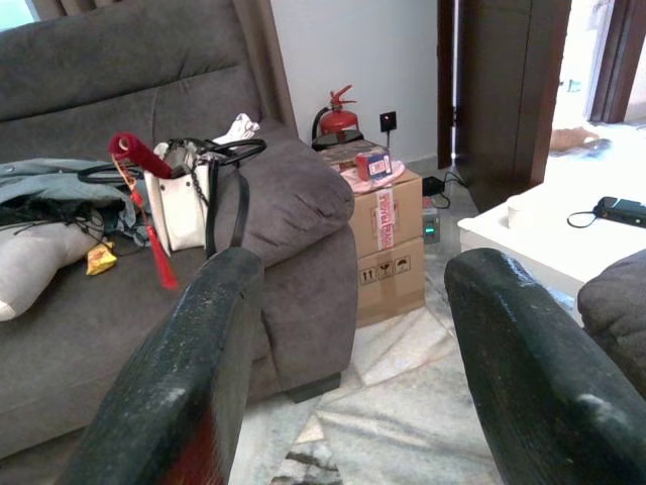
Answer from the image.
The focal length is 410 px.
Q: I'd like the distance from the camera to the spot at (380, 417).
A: 95.0 cm.
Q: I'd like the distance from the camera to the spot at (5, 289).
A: 67.5 cm.
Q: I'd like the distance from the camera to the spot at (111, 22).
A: 101.8 cm.
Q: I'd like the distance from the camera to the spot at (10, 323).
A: 74.0 cm.
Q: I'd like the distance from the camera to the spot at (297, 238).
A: 74.1 cm.
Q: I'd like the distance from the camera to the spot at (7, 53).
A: 98.3 cm.
